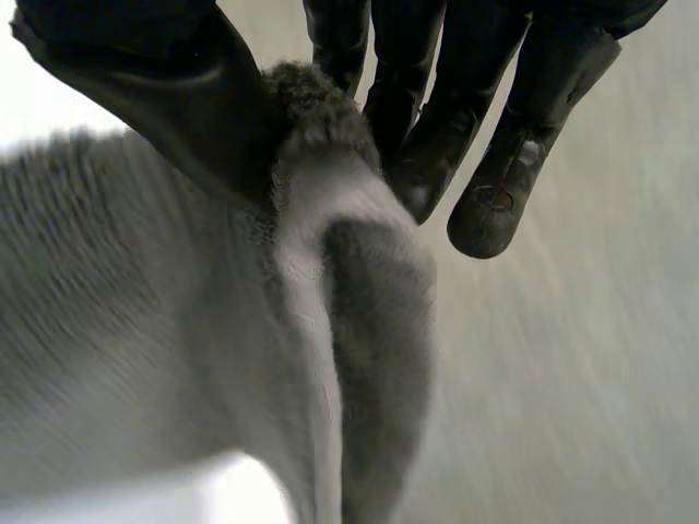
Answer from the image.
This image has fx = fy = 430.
depth of the point at (464, 416)
A: 0.630 m B: 1.086 m
Answer: A
What's the distance to the point at (623, 186) from the camera position?
A: 0.959 m B: 0.569 m
Answer: B
What depth does the camera see the point at (520, 314) at?
A: 0.386 m B: 0.614 m
Answer: B
Estimate depth: the point at (661, 235).
A: 0.573 m B: 0.270 m
Answer: A
Please report the distance between the lens and the point at (584, 161).
A: 0.570 m B: 1.072 m C: 0.304 m
Answer: A
What's the distance from my viewpoint to the point at (665, 28)?
A: 0.535 m B: 0.311 m C: 0.921 m
Answer: A
i need the depth for the point at (602, 419)
A: 0.610 m B: 3.133 m C: 1.053 m D: 1.816 m
Answer: A
